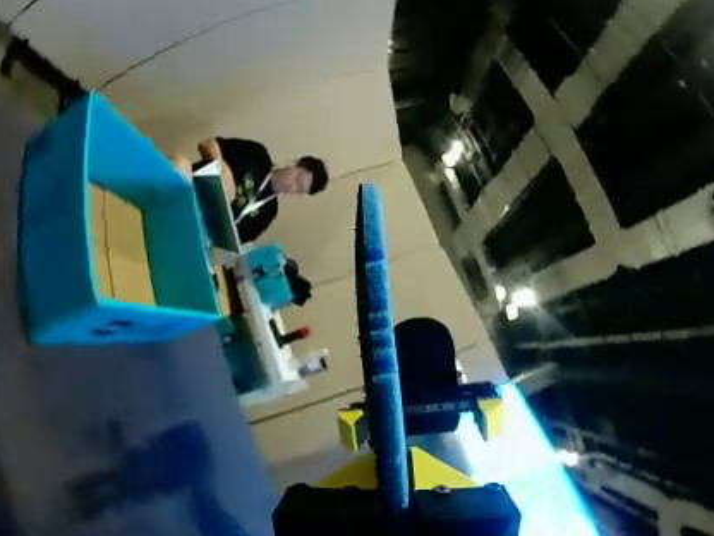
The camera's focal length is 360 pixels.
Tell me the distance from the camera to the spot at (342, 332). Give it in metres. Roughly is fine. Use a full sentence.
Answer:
The spot at (342, 332) appears at a camera distance of 2.3 meters.
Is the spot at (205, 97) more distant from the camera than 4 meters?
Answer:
nope
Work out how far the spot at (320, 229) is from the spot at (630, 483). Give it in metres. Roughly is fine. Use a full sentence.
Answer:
In the real scene, the spot at (320, 229) and the spot at (630, 483) are separated by 5.2 meters, point to point.
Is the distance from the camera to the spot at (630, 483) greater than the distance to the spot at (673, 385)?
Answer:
yep
